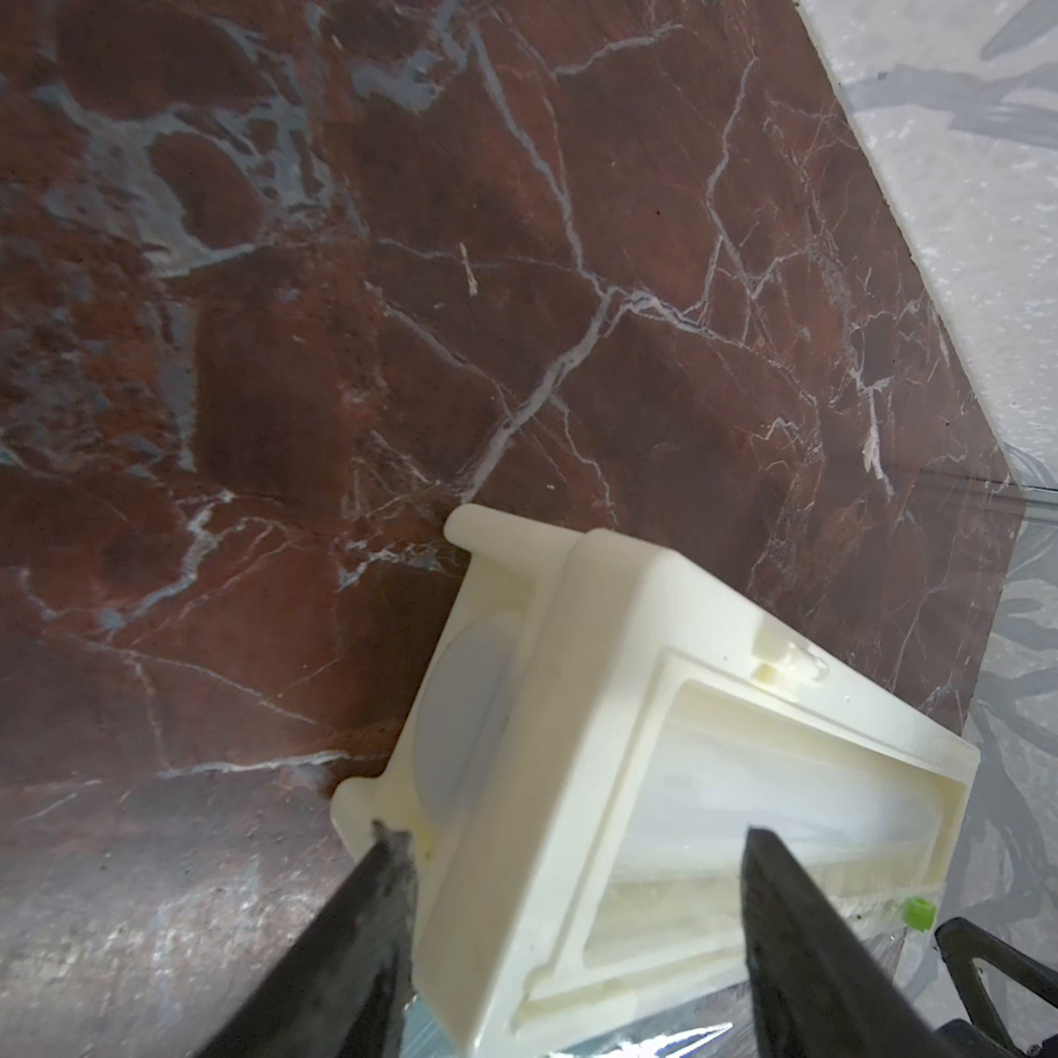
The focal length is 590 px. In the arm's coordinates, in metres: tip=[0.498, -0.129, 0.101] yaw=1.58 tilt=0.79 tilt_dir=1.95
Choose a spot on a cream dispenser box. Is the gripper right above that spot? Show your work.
Cream dispenser box: pixel (586, 696)
Spot straight below the gripper: (533, 826)
Offset right in the image ≈ 0.011 m
Offset up in the image ≈ 0.020 m
Image right, in the arm's axes = (cos(yaw), sin(yaw)) = (cos(1.58), sin(1.58)) = (-0.009, 1.000)
Image up, in the arm's axes = (-sin(yaw), cos(yaw)) = (-1.000, -0.009)
Move = offset right × image right + offset up × image up = 0.011 × (-0.009, 1.000) + 0.020 × (-1.000, -0.009) = (-0.020, 0.011) m
Goal = tip + move = (0.498, -0.129) + (-0.020, 0.011) = (0.478, -0.118) m
Length of the move = √((-0.020)² + 0.011²) = 0.023 m
Lined up (within 0.02 m)? 0.023 ≥ 0.02, so no
